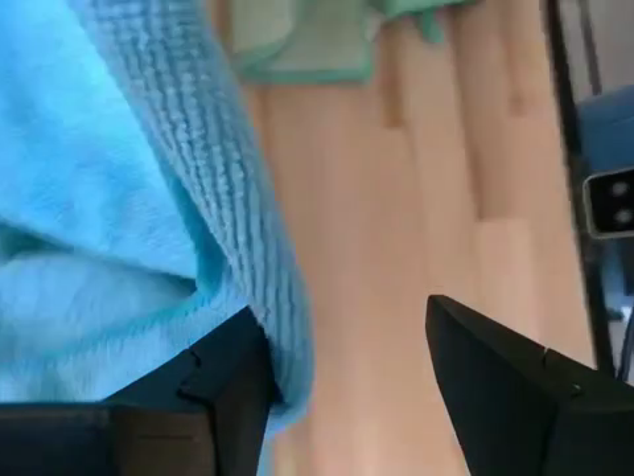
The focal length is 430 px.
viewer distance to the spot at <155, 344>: 16.6 cm
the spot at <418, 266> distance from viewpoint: 23.9 cm
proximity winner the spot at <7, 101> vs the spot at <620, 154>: the spot at <7, 101>
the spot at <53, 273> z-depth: 16.3 cm
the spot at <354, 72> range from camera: 23.4 cm
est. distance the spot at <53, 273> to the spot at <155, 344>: 4.7 cm
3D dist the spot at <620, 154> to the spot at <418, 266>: 20.2 cm
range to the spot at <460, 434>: 8.8 cm
